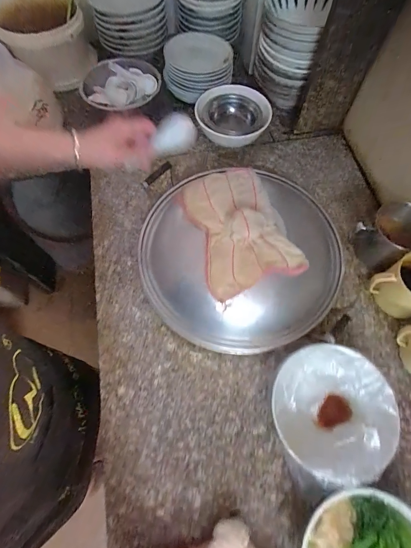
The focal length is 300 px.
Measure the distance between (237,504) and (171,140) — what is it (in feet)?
1.848

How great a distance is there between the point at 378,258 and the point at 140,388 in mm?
511

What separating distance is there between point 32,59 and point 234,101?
542 mm

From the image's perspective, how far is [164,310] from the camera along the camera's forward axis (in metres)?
0.551

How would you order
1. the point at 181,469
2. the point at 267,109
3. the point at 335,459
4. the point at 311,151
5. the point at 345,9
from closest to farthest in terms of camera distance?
the point at 335,459, the point at 181,469, the point at 345,9, the point at 267,109, the point at 311,151

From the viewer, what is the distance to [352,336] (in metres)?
0.546

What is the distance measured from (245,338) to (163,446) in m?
0.217

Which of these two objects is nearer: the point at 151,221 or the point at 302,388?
the point at 302,388

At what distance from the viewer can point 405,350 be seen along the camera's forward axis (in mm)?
515

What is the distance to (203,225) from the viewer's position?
0.531 meters

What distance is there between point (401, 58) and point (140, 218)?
0.616 m

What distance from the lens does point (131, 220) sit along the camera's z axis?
25.81 inches

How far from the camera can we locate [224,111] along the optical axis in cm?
77.3

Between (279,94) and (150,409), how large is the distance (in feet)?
2.629

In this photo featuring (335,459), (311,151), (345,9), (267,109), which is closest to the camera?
(335,459)

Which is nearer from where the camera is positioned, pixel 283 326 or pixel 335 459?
pixel 335 459

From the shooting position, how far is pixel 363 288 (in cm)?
58.3

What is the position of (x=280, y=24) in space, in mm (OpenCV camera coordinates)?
(159, -524, 624)

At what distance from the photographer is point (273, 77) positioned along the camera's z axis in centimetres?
71.5

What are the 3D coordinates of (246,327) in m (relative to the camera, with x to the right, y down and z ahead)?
(0.071, 0.093, 0.514)

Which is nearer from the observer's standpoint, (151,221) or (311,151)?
(151,221)

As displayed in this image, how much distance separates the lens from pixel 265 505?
0.445 meters

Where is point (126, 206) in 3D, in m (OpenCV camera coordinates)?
(-0.178, -0.152, 0.670)
